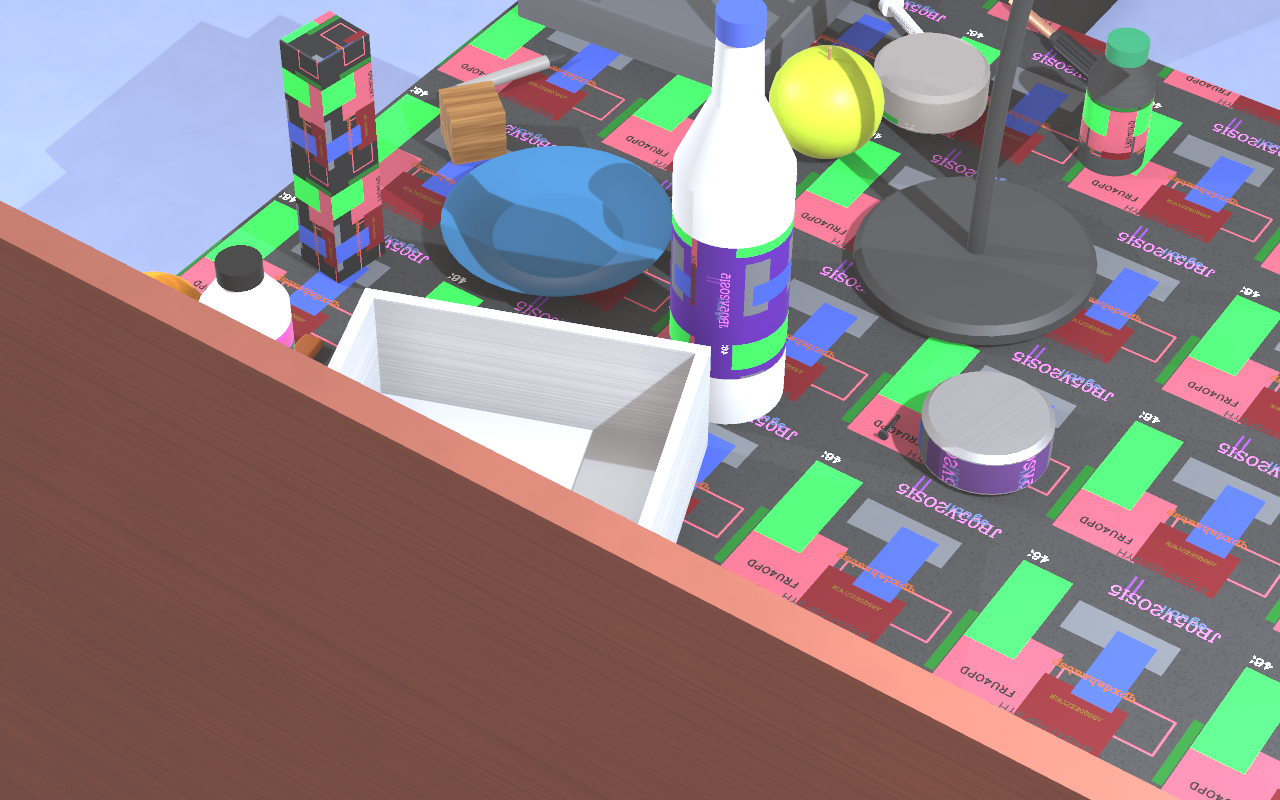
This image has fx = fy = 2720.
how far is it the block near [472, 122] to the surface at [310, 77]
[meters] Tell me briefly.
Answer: Roughly 0.21 metres in a straight line.
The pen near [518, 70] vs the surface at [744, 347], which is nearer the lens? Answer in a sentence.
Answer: It's the surface at [744, 347].
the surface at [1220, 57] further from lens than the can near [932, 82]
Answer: Yes.
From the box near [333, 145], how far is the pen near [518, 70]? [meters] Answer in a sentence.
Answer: I'd say 0.28 metres.
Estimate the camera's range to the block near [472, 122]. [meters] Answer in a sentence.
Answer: That's 1.93 metres.
